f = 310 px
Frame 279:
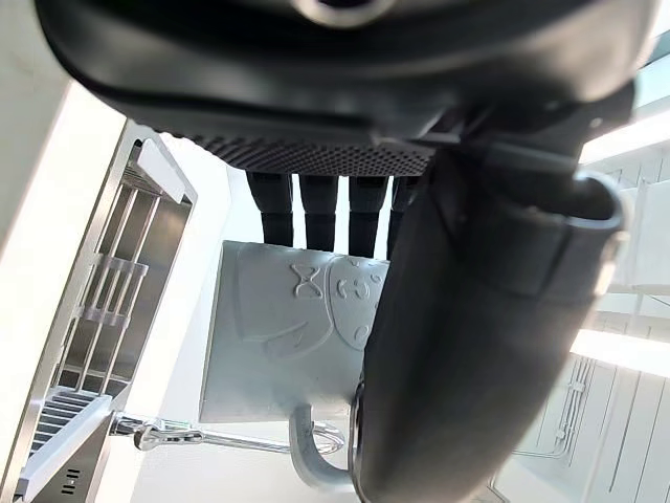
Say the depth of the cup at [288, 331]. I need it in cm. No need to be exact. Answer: 10 centimetres
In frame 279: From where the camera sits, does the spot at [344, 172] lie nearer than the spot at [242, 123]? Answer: no
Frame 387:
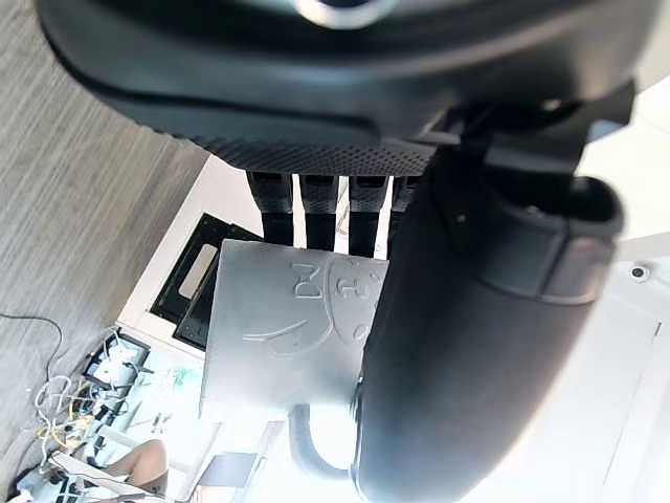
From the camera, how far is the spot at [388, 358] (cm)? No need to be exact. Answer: 6 centimetres
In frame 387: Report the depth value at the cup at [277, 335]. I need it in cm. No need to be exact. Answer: 11 centimetres
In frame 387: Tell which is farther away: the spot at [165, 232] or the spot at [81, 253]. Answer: the spot at [165, 232]
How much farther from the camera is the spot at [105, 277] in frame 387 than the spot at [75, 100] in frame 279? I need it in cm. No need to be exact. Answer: 111 centimetres
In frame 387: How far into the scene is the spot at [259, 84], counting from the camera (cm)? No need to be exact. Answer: 5 centimetres
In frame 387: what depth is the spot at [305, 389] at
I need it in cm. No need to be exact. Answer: 10 centimetres
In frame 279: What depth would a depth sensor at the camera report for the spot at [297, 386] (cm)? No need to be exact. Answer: 10 centimetres
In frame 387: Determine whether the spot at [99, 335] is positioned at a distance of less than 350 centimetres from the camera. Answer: yes
